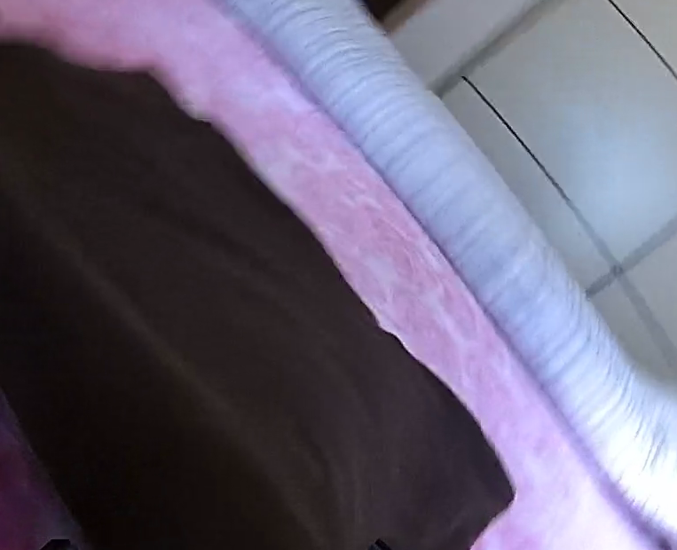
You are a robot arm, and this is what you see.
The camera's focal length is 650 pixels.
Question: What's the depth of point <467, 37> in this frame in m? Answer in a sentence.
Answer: The depth is 2.19 meters.

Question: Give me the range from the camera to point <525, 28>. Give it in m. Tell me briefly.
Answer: Looks like 2.14 meters.

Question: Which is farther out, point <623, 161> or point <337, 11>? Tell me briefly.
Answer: Looks like point <623, 161>.

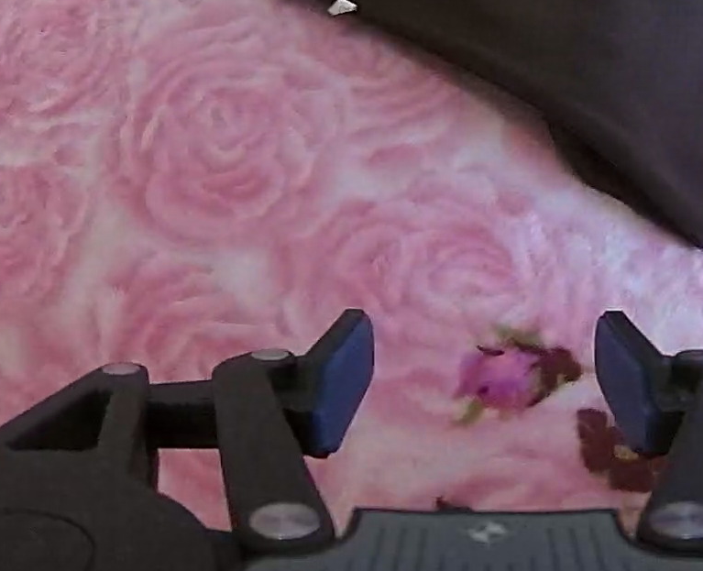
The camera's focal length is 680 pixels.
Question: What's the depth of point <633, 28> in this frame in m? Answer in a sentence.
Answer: The depth is 0.34 meters.

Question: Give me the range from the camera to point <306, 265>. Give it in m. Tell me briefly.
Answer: Looks like 0.33 meters.

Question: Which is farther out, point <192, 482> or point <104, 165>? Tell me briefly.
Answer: Looks like point <104, 165>.

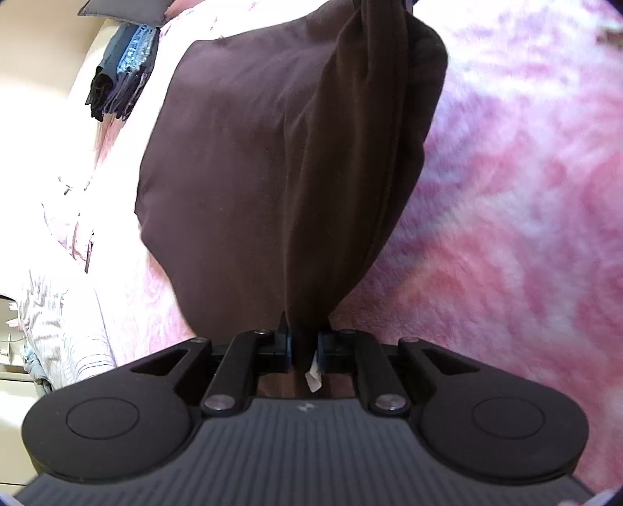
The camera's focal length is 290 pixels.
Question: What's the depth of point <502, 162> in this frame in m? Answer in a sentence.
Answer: The depth is 0.12 meters.

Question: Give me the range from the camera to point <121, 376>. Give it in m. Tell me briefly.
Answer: Looks like 0.06 meters.

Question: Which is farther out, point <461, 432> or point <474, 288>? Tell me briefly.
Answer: Looks like point <474, 288>.

